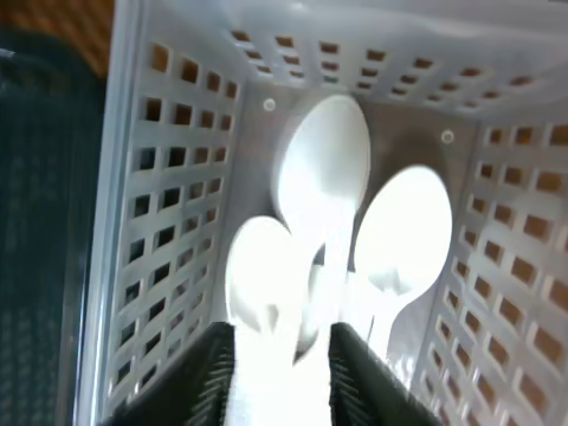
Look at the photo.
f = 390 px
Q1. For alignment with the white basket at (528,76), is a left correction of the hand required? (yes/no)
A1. no

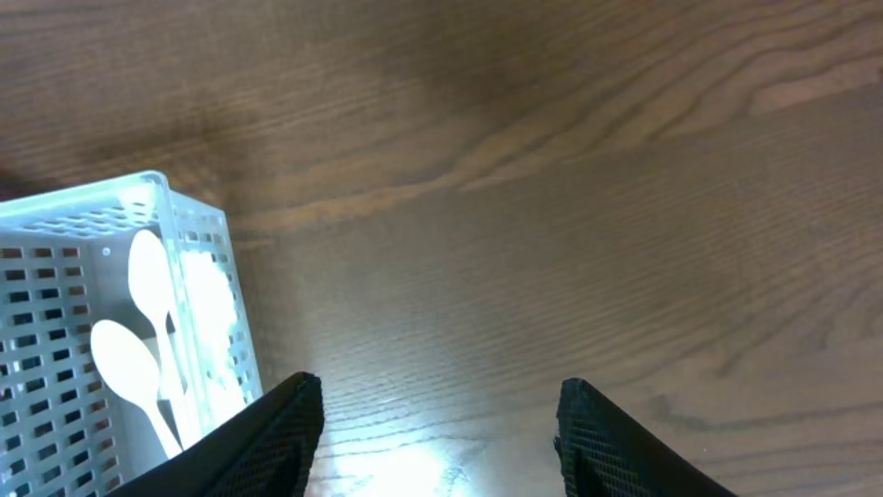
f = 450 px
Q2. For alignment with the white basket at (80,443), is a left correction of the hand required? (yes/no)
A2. yes

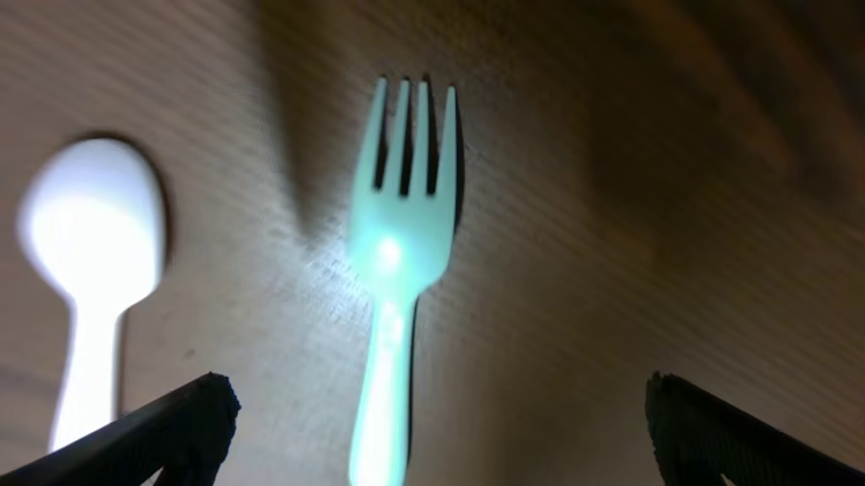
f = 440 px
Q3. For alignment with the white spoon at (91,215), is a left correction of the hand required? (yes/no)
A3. yes

